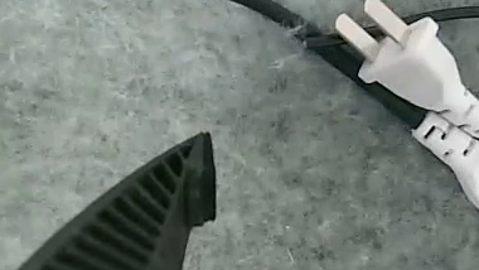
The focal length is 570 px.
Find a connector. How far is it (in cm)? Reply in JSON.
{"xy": [410, 62], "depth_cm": 15.0}
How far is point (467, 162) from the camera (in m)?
0.159
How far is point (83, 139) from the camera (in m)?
0.157
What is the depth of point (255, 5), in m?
0.164
